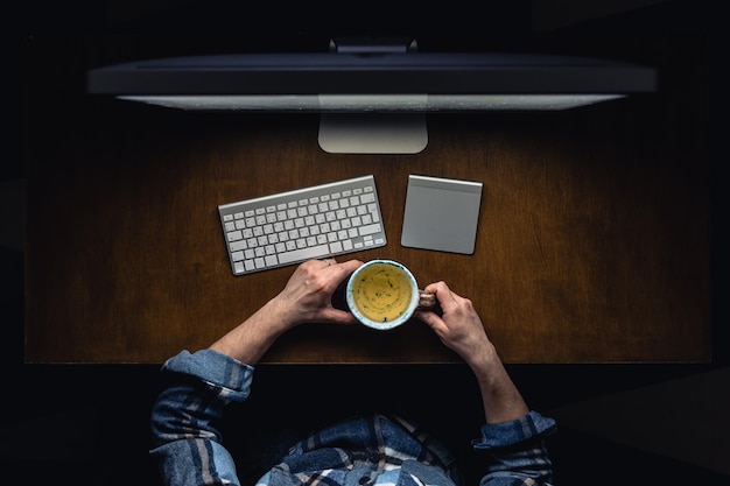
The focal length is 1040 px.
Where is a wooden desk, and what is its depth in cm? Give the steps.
Position in the image: (525, 270)
Edges: (30, 233), (707, 233)
Apparent span = 707 - 30 = 677 px
True span ≈ 111.9 cm
Depth = focal length * true span / apparent span = 1040 * 111.9 / 677 = 171.9 cm
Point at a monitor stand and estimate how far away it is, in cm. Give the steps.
Position in the image: (372, 121)
Edges: (371, 37), (372, 153)
Apparent span = sqrt((372 - 371)^2 + (153 - 37)^2) = 116 px
True span ≈ 19.1 cm
Depth = focal length * true span / apparent span = 1040 * 19.1 / 116 = 171.2 cm
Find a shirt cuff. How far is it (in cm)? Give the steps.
Position in the image: (215, 371)
Edges: (170, 358), (250, 382)
Apparent span = sqrt((250 - 170)^2 + (382 - 358)^2) = 84 px
True span ≈ 13.4 cm
Depth = focal length * true span / apparent span = 1040 * 13.4 / 84 = 165.9 cm
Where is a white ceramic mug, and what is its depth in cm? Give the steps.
Position in the image: (385, 294)
Edges: (345, 289), (435, 302)
Apparent span = sqrt((435 - 345)^2 + (302 - 289)^2) = 91 px
True span ≈ 14.4 cm
Depth = focal length * true span / apparent span = 1040 * 14.4 / 91 = 164.6 cm
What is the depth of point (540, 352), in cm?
171.2
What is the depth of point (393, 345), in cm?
170.3
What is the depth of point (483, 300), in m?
1.72
